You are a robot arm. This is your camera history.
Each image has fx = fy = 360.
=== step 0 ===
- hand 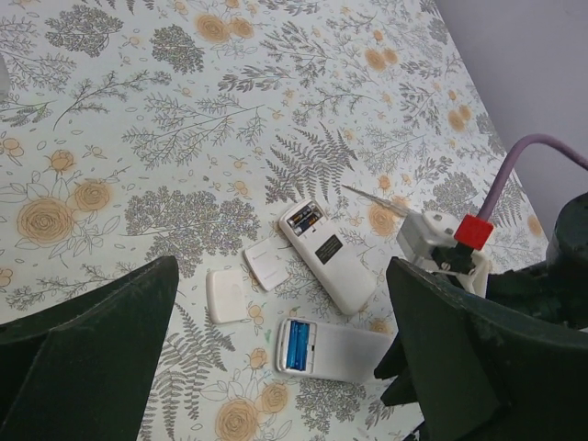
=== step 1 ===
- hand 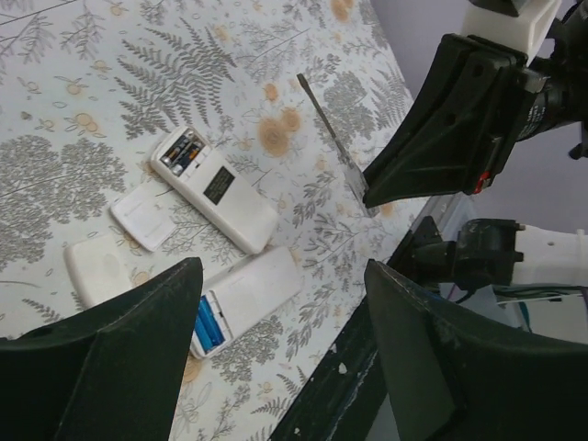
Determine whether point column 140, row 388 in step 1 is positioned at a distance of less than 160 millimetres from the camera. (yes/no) Yes.
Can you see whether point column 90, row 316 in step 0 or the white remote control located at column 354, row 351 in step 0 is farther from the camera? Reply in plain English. Looking at point column 90, row 316 in step 0 and the white remote control located at column 354, row 351 in step 0, the one further back is the white remote control located at column 354, row 351 in step 0.
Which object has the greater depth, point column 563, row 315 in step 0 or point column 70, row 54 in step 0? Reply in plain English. Comparing how far point column 563, row 315 in step 0 and point column 70, row 54 in step 0 are from the camera, the farther is point column 70, row 54 in step 0.
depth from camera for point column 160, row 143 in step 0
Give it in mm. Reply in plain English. Measured from the camera, point column 160, row 143 in step 0 is 357 millimetres away.
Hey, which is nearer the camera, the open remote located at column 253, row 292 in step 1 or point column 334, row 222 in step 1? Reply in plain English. In the depth comparison of the open remote located at column 253, row 292 in step 1 and point column 334, row 222 in step 1, the closer one is the open remote located at column 253, row 292 in step 1.
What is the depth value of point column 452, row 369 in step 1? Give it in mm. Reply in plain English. The picture puts point column 452, row 369 in step 1 at a depth of 72 millimetres.
